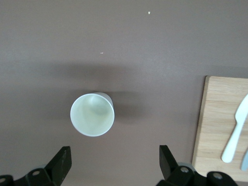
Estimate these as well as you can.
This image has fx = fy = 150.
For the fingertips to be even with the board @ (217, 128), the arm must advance 15.8 cm.
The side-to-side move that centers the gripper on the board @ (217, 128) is 21.5 cm right.
